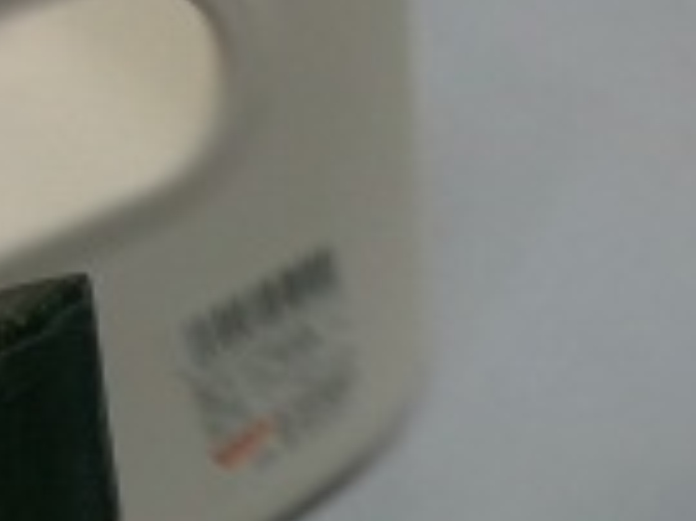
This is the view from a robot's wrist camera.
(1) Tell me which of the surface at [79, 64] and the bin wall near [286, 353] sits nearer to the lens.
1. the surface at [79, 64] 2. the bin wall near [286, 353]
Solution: 2.
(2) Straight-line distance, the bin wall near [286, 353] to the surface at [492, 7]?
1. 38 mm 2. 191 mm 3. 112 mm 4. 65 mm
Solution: 2.
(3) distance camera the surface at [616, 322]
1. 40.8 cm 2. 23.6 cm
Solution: 2.
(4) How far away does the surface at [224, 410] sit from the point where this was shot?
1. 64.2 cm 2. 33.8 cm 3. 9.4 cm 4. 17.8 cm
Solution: 4.
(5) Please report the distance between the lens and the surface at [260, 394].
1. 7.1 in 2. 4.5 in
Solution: 1.
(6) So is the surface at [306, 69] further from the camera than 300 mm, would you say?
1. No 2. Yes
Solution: 1.
